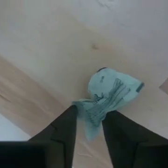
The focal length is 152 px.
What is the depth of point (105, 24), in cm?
9.2
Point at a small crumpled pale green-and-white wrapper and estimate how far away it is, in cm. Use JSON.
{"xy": [109, 95], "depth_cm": 8.8}
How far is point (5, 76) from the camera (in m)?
0.105
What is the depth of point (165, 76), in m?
0.095
